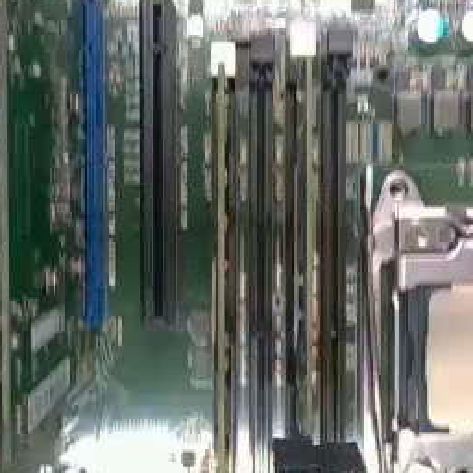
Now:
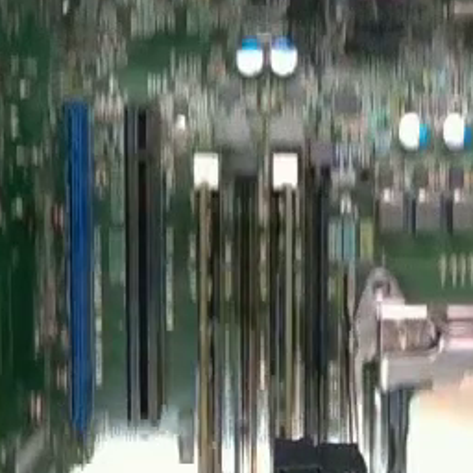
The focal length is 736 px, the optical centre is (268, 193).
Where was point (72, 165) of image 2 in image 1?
[87, 61]
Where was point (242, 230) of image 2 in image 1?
[258, 127]
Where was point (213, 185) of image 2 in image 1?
[230, 73]
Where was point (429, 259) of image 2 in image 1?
[447, 161]
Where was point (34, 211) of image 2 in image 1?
[50, 88]
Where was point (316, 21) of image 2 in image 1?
out of view
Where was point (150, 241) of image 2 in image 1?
[165, 139]
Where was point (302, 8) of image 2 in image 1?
out of view
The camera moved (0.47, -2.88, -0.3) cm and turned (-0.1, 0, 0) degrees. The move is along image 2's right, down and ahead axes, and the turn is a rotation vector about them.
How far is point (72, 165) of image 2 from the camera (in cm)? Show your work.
In image 1: (87, 61)
Lens distortion: small
With the camera's turn undone = (87, 61) rotated by (0.1, 0, 0) degrees = (87, 60)
Parallax in y = 60 - 165 = -105 px
Pixels from centre = 60 - 193 = -133 px
Depth = (focal length * move down - pixels from centre * move ahead) / parallax = (736 * (-2.88) - (-133) * (-0.3)) / (-105) = (-2119.68 - 39.9) / (-105) = -2159.58 / (-105) = 20.6 cm
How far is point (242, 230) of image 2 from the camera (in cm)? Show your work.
In image 1: (258, 127)
Lens distortion: small
With the camera's turn undone = (258, 127) rotated by (0.1, 0, 0) degrees = (258, 126)
Parallax in y = 126 - 230 = -104 px
Pixels from centre = 126 - 193 = -67 px
Depth = (focal length * move down - pixels from centre * move ahead) / parallax = (736 * (-2.88) - (-67) * (-0.3)) / (-104) = (-2119.68 - 20.1) / (-104) = -2139.78 / (-104) = 20.6 cm
